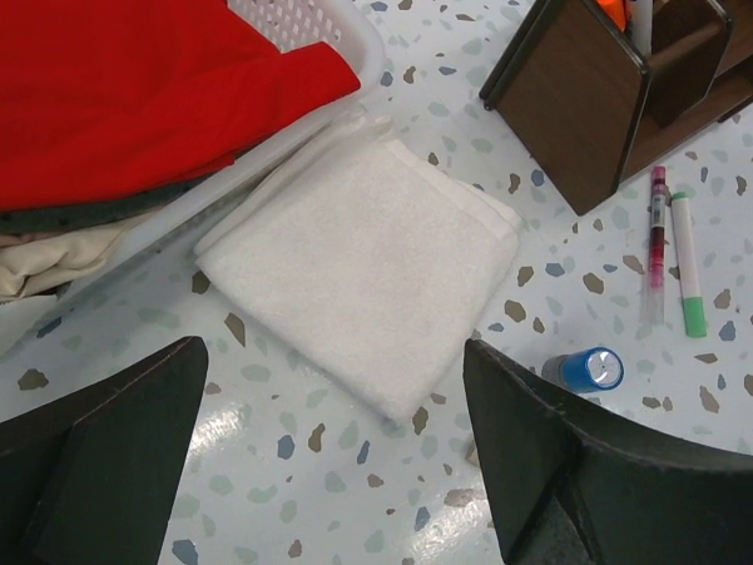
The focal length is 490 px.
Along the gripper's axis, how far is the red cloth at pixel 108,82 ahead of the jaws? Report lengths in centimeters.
The forward offset of the red cloth at pixel 108,82 from the gripper's fingertips along the approach axis is 19.1 cm.
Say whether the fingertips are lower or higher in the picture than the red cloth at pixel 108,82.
In the picture, the fingertips appear lower than the red cloth at pixel 108,82.
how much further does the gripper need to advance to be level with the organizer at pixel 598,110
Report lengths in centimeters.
In the pointing direction, the distance still to close between the jaws and the organizer at pixel 598,110 is 21.9 cm.
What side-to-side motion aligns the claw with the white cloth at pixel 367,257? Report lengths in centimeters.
To be in line with the white cloth at pixel 367,257, the fingertips should slide 1.5 cm to the right.
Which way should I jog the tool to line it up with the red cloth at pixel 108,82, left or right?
The side of the gripper that the red cloth at pixel 108,82 is on is the left.
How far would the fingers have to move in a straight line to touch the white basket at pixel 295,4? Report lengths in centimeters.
Measured from the fingertips, the white basket is 29.6 cm away.
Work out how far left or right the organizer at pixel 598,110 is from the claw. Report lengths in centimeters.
Seen from the wrist camera, the organizer at pixel 598,110 is offset from the fingertips by 17.2 cm to the right.
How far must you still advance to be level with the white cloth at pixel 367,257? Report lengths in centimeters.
In the pointing direction, the distance still to close between the jaws and the white cloth at pixel 367,257 is 15.7 cm.
